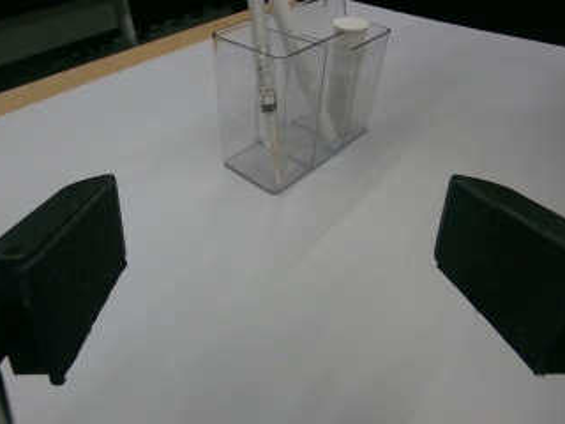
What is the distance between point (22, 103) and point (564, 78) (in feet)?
1.951

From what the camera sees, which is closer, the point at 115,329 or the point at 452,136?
the point at 115,329

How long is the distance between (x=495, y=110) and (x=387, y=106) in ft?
0.333

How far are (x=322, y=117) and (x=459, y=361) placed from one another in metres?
0.172

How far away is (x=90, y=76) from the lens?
456 millimetres

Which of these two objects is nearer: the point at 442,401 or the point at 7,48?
the point at 442,401

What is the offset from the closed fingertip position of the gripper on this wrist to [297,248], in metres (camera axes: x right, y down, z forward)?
(0.008, 0.021, 0.135)

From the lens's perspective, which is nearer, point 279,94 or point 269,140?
point 279,94

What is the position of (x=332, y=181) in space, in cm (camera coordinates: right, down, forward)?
(3.8, -2.4, 29.8)

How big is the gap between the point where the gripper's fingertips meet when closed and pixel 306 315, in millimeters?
115

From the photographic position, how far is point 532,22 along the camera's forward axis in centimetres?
60.1

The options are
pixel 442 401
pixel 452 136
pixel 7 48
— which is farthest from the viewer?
pixel 7 48

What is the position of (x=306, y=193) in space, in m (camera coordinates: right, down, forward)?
(0.017, -0.014, 0.287)

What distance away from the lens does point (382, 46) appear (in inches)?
11.47

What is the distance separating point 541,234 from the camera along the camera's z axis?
2.93 inches

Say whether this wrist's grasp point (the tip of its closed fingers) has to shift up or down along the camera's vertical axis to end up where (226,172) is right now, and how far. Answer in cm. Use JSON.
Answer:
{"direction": "up", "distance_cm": 3.3}

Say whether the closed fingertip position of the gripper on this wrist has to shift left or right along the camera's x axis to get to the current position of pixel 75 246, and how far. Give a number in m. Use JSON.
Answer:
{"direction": "left", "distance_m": 0.041}

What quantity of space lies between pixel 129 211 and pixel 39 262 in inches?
8.57

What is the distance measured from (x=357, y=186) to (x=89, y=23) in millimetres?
1752

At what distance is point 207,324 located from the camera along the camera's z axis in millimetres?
205

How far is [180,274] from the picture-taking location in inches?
8.99

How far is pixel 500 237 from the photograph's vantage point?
84 millimetres

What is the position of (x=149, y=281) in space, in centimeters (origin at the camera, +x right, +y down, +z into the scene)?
(-8.0, 4.2, 22.4)

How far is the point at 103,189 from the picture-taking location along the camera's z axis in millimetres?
82

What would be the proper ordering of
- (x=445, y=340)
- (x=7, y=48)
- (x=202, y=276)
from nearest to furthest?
(x=445, y=340) < (x=202, y=276) < (x=7, y=48)

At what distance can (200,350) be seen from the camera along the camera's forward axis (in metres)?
0.194

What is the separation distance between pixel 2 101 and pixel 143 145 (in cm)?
22.6
